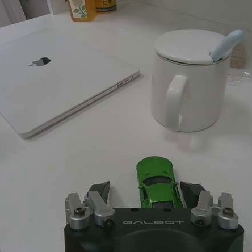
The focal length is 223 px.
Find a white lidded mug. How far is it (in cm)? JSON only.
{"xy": [188, 79], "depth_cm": 22.4}
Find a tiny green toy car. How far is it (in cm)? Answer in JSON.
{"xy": [155, 180], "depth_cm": 21.0}
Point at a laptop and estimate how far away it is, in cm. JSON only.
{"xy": [41, 79], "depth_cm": 36.2}
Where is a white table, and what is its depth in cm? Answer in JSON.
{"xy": [29, 187], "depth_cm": 23.2}
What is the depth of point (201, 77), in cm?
22.3
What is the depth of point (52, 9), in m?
0.615
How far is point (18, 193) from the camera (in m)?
0.227
